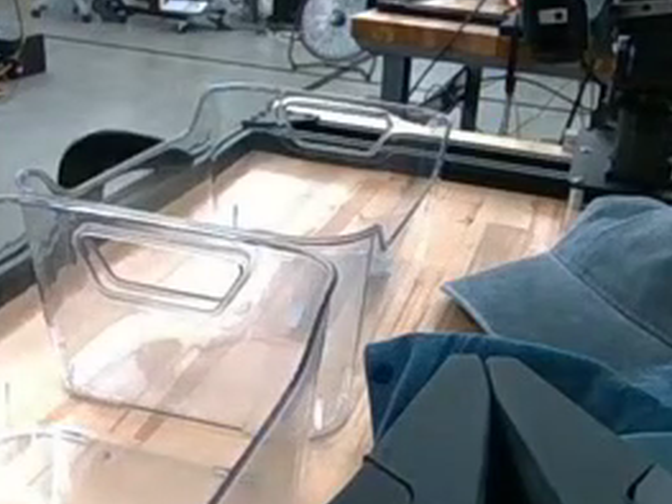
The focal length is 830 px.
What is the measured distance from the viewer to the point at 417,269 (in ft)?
1.902

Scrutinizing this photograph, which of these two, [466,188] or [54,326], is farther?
[466,188]

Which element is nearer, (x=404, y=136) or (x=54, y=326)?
(x=54, y=326)

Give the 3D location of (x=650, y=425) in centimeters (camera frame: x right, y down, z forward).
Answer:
(12.9, 7.1, 32.7)

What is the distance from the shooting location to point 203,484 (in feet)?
1.164

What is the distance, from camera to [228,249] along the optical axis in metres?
0.344

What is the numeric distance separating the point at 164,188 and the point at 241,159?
16.0cm

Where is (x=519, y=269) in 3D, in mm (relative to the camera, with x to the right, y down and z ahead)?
(110, 11, 484)

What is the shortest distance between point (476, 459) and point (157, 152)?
2.006 ft

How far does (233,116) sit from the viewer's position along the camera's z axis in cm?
85.6

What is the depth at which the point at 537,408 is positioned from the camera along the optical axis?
87 mm

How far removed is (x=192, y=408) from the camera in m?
0.401

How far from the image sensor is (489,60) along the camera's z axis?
5.863 feet

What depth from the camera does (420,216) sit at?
682mm

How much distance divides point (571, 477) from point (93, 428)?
0.348m

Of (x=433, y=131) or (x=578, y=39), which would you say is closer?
(x=578, y=39)

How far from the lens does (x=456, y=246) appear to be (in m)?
0.624

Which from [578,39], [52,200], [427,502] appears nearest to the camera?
[427,502]

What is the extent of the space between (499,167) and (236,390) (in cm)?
45.7

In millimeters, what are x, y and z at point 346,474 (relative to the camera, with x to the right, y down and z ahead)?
(5, 98, 365)

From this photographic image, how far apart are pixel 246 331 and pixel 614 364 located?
18.4cm

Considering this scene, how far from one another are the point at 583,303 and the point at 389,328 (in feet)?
0.384

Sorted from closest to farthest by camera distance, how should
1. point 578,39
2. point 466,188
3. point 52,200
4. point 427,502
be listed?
point 427,502, point 52,200, point 578,39, point 466,188
